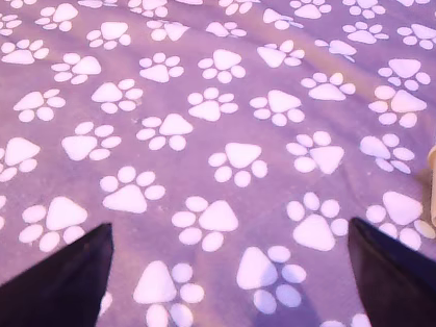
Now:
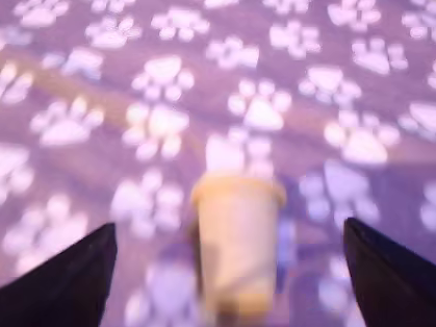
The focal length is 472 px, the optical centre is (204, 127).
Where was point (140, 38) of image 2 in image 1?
[387, 40]
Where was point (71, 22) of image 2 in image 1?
[332, 19]
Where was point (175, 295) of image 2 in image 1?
[405, 213]
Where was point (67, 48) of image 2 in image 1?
[328, 37]
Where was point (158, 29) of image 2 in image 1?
[402, 36]
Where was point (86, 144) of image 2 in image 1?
[342, 104]
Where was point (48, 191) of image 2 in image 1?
[314, 126]
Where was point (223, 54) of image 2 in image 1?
out of view
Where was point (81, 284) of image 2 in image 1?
on the gripper
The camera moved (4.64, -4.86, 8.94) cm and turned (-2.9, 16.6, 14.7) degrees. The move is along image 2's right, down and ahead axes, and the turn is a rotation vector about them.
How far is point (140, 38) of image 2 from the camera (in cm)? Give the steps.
In image 1: (387, 40)
Lens distortion: small
Without the rotation = (387, 40) rotated by (2.9, -16.6, -14.7) degrees = (215, -4)
Disparity in x = 215 − 140 = 75 px
Pixels from centre = 215 − 204 = 11 px
Depth = (focal length × move right − pixels from centre × move ahead) ÷ disparity = (472 × 4.64 − 11 × 8.94) ÷ 75 = (2190.08 − 98.34) ÷ 75 = 2091.74 ÷ 75 = 27.9 cm
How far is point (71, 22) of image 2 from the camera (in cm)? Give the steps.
In image 1: (332, 19)
Lens distortion: small
Without the rotation = (332, 19) rotated by (2.9, -16.6, -14.7) degrees = (161, -14)
Disparity in x = 161 − 71 = 90 px
Pixels from centre = 161 − 204 = -43 px
Depth = (focal length × move right − pixels from centre × move ahead) ÷ disparity = (472 × 4.64 − (-43) × 8.94) ÷ 90 = (2190.08 − (-384.42)) ÷ 90 = 2574.5 ÷ 90 = 28.6 cm
